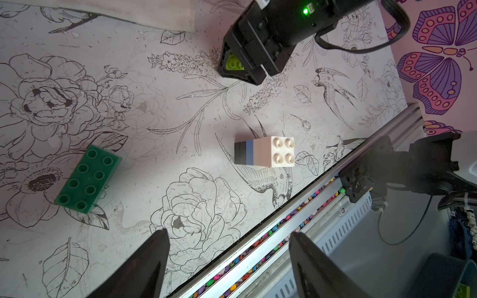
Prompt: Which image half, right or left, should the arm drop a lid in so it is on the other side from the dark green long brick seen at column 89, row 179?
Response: right

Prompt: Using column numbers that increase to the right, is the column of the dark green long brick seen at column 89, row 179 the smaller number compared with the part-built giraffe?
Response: yes

